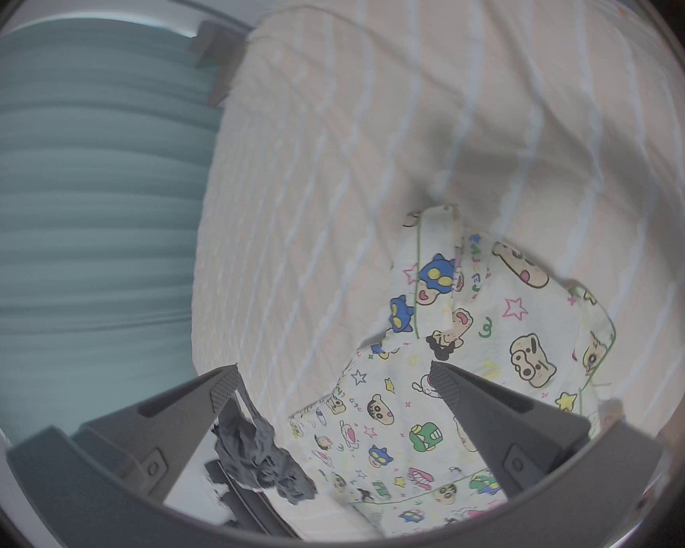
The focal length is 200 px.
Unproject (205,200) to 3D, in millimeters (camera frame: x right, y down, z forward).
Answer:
(-629, -334, 781)

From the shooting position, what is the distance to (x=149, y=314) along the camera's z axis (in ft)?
3.305

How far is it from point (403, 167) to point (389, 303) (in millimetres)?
169

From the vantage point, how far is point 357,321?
291 millimetres

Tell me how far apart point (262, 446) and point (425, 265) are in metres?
0.713

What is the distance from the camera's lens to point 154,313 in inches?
40.63

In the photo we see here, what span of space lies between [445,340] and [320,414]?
0.288 meters

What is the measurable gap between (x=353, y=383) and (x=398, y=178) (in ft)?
0.968

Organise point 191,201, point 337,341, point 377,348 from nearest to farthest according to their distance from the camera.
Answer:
point 377,348
point 337,341
point 191,201

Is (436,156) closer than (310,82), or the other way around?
(436,156)

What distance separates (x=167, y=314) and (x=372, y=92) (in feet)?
5.371

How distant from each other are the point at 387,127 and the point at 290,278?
0.302 meters

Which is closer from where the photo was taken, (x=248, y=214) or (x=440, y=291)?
(x=440, y=291)

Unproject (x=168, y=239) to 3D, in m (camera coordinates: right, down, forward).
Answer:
(-1.035, -0.201, 0.954)

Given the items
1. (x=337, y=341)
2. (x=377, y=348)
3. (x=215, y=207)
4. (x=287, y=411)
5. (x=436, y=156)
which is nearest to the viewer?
(x=436, y=156)

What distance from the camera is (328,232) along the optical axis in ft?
1.033

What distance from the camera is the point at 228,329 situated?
2.113 ft

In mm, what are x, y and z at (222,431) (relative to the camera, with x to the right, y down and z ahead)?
(-421, 578, 552)

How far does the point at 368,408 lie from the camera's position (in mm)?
282

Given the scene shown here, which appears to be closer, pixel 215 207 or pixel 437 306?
pixel 437 306

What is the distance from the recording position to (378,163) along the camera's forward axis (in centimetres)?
24.2

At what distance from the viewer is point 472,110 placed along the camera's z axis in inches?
6.37

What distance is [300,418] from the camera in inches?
15.56
